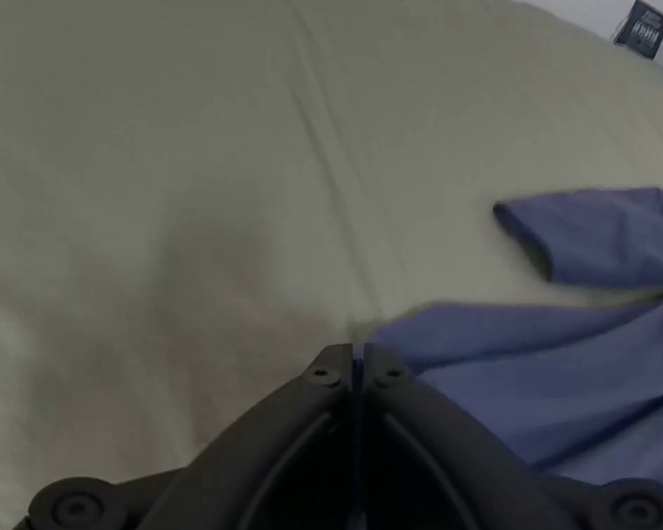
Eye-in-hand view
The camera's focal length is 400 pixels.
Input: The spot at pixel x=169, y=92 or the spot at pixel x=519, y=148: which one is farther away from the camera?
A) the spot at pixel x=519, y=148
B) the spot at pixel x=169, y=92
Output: A
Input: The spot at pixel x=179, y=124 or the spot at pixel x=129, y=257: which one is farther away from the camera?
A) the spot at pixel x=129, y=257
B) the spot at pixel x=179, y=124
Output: B
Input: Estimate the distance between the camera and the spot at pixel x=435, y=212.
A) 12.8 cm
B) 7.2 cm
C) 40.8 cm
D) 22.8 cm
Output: D
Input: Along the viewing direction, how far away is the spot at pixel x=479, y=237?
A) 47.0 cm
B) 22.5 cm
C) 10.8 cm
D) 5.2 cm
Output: B
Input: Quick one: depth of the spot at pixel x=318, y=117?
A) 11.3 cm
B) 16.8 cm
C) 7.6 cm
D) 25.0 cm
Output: D
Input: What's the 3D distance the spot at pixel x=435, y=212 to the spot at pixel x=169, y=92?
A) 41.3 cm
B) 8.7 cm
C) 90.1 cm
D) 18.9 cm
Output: D
